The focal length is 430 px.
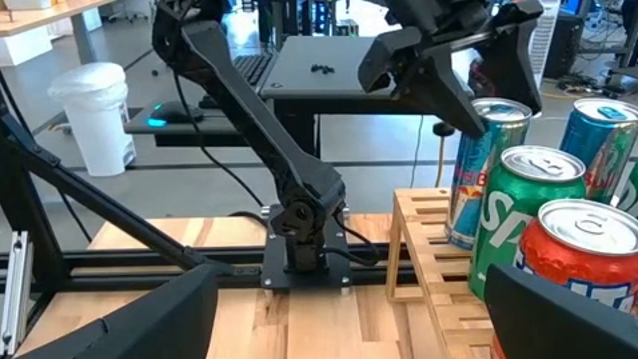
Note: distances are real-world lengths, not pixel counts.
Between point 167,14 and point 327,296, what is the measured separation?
16.02 inches

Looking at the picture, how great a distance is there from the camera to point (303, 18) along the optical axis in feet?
11.867

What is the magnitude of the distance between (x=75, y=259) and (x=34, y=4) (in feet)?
6.668

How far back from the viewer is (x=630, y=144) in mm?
353

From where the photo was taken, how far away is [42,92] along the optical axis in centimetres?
384.7

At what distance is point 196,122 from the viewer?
98.3 cm

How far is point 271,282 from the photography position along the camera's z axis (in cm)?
58.2

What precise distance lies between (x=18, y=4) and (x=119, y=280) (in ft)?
6.987

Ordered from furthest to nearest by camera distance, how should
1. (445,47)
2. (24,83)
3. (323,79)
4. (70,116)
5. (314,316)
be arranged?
(24,83) → (70,116) → (323,79) → (314,316) → (445,47)

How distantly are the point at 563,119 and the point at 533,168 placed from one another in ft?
11.289

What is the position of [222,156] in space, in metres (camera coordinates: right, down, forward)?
(-0.621, -0.142, 2.781)

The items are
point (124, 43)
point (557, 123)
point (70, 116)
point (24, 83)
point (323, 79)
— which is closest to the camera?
point (323, 79)

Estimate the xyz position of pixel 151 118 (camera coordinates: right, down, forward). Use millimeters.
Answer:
(-381, -139, 986)

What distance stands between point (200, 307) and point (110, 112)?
8.827ft

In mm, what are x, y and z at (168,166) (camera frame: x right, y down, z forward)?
(-941, -81, 2703)

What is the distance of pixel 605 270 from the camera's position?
21.5cm

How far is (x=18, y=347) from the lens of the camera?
514 mm

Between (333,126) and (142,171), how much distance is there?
138.0 cm

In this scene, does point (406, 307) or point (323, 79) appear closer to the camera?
point (406, 307)

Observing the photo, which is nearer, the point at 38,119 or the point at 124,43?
the point at 38,119

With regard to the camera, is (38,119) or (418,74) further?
(38,119)

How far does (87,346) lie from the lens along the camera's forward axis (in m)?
0.063

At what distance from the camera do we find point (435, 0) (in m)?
0.358
